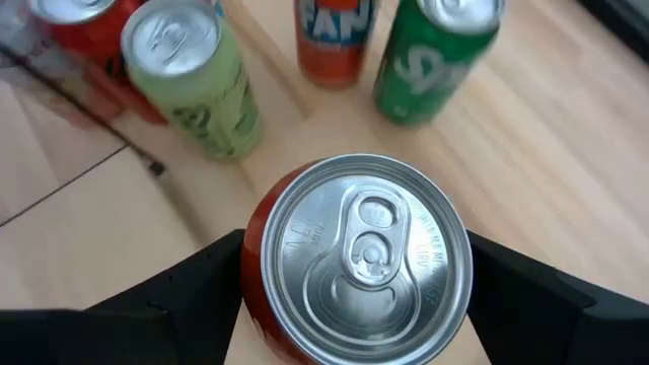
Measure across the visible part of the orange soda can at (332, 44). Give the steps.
Physical span ~ 5.6 cm
Edges: (297, 44), (366, 44)
Span in the image = 366 - 297 = 69 px
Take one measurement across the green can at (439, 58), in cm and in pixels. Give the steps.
Physical span ~ 5.8 cm
Edges: (388, 43), (470, 68)
Span in the image = sqrt((470 - 388)**2 + (68 - 43)**2) = 86 px
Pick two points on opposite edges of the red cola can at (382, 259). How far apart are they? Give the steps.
Physical span ~ 5.8 cm
Edges: (241, 259), (471, 259)
Span in the image = 471 - 241 = 230 px
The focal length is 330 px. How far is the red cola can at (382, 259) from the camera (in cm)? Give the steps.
Distance = focal length * physical span / span in the image = 330 * 5.8 / 230 = 8.3 cm
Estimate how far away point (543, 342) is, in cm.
6.6
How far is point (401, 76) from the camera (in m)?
0.237
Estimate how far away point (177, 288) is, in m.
0.066
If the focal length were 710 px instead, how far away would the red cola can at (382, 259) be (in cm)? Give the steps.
Distance = focal length * physical span / span in the image = 710 * 5.8 / 230 = 17.9 cm
